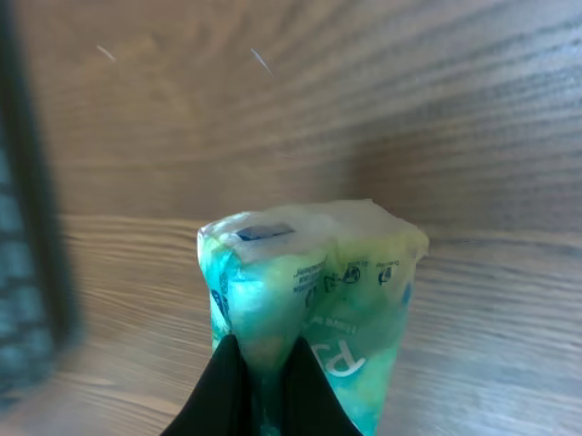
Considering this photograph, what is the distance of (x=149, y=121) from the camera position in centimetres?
26.3

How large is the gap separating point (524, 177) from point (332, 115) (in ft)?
0.312

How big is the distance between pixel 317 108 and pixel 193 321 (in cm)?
18.0

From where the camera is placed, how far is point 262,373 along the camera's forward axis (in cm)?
7.5

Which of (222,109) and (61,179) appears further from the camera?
(61,179)

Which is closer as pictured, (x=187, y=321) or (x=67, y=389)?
(x=187, y=321)

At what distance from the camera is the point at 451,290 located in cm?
21.1

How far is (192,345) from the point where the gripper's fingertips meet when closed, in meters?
0.224

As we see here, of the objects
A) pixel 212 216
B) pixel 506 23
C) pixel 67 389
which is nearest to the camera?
pixel 506 23

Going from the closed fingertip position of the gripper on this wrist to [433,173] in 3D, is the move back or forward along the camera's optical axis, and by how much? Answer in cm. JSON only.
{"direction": "forward", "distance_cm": 10.6}

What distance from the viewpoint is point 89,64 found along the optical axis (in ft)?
0.896

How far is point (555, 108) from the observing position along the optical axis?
6.89 inches

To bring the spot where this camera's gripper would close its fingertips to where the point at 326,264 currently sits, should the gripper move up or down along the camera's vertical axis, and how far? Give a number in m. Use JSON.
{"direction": "up", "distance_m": 0.025}

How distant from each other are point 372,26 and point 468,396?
20.1cm

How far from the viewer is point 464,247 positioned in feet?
0.666

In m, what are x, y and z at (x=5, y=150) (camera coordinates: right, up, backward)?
(-0.211, 0.050, -0.274)

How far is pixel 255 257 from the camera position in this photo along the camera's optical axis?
0.069 meters

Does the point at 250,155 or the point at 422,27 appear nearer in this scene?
the point at 422,27

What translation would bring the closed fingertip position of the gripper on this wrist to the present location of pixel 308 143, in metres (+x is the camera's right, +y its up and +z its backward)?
(0.018, 0.076, -0.128)

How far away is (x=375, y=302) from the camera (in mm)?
87

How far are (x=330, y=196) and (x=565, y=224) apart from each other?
0.358ft

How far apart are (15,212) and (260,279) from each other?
0.963 feet

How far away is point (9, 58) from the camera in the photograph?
291mm

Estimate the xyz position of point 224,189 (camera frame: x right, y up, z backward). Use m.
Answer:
(-0.043, 0.018, -0.252)

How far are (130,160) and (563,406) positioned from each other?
295 mm

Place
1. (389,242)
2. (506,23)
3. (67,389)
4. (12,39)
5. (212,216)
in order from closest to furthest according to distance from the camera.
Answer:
1. (389,242)
2. (506,23)
3. (212,216)
4. (12,39)
5. (67,389)

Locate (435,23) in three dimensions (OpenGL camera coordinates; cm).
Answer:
(6.6, 8.9, -18.5)
